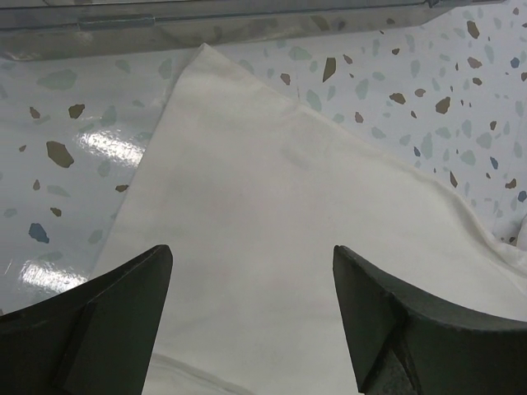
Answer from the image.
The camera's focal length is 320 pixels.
Measure how far the cream cloth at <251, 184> is from the gripper's fingertips. Round it. Reply in plain English.
=> Close to 5 inches.
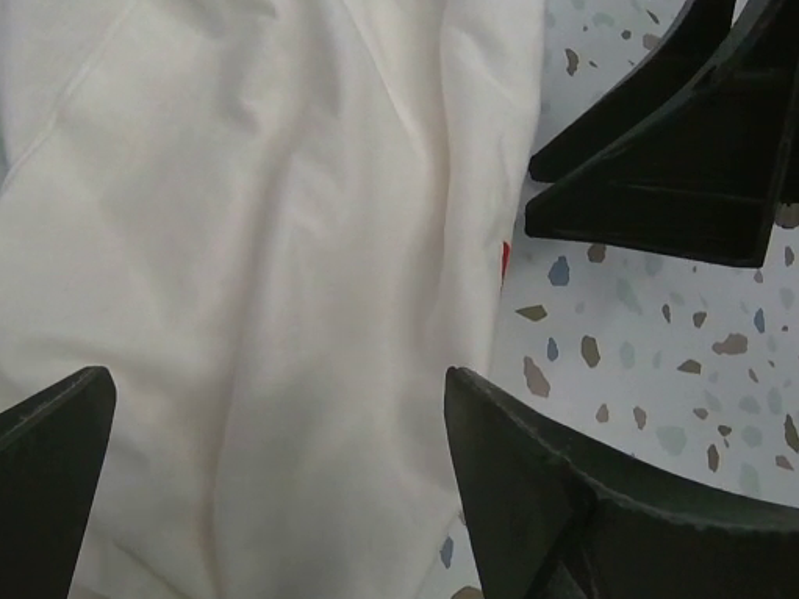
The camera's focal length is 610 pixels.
Measure how far the cloth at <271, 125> is from the gripper's fingertips. Round it. Reply in plain English.
=> Close to 4 inches.
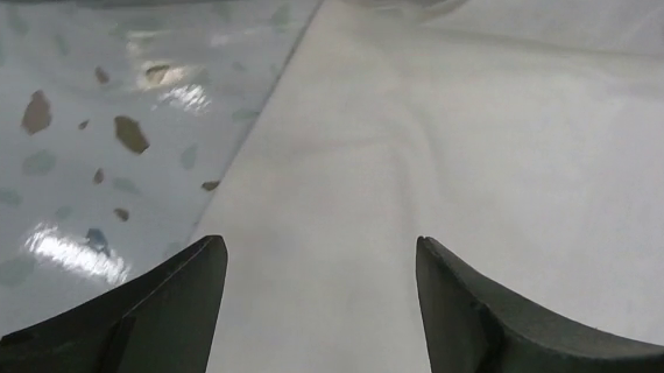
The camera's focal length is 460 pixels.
Measure how far the cloth at <524, 127> is from the gripper's fingertips. Round it. Reply in plain English.
=> Close to 8 inches.
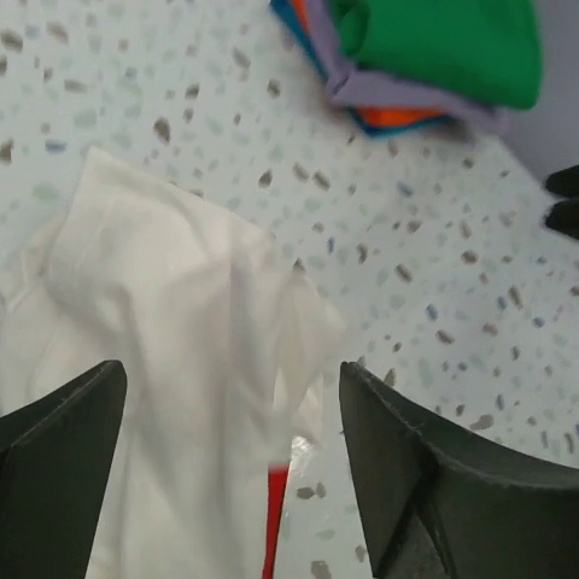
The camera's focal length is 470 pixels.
Measure how far the cloth at <474, 48> is from the gripper's fingertips. Round it. Reply in plain English.
=> Close to 18 inches.
